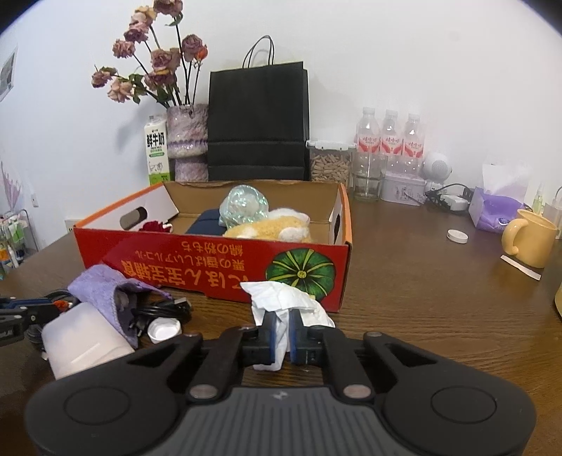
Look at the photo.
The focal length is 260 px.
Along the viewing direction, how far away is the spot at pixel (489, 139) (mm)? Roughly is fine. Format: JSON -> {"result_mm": 533}
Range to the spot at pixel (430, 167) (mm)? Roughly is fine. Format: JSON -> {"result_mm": 576}
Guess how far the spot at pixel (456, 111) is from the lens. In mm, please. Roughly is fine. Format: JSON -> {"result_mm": 531}
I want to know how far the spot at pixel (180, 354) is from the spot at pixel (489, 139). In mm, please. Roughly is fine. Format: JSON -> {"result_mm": 872}
